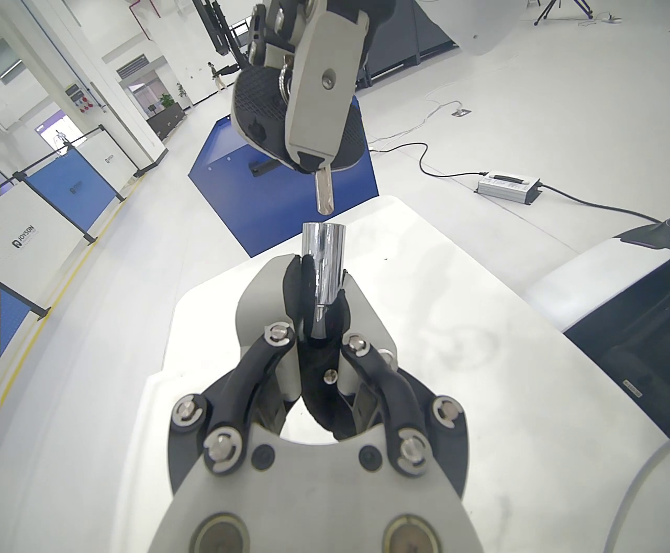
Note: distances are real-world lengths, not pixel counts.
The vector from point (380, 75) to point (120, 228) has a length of 14.4 feet.
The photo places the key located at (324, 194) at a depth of 0.4 feet.
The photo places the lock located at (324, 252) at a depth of 0.4 feet.
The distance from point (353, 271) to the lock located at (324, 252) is 1.2 feet.
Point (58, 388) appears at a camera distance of 5.2 feet.
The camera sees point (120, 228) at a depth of 11.1 feet.
